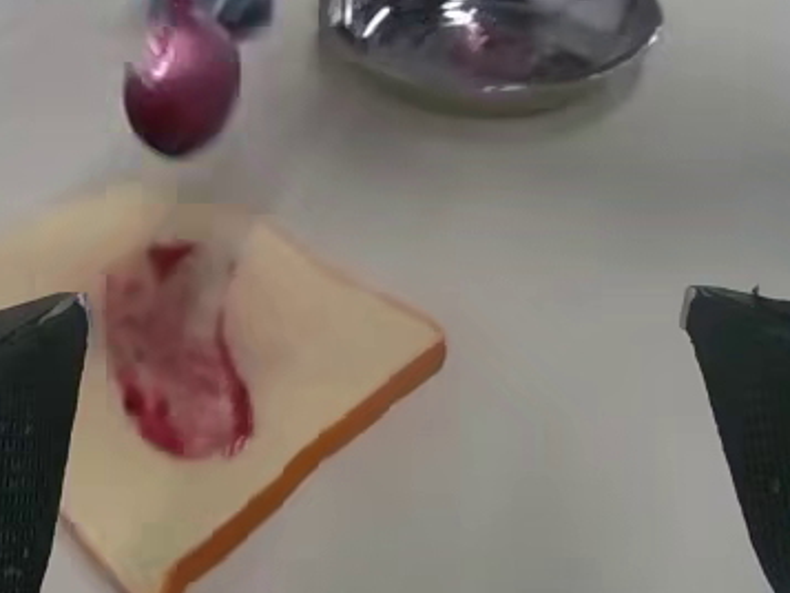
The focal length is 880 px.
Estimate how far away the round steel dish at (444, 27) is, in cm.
35.1
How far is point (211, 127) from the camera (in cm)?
22.4
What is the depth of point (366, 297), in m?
0.249
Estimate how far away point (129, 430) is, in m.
0.216
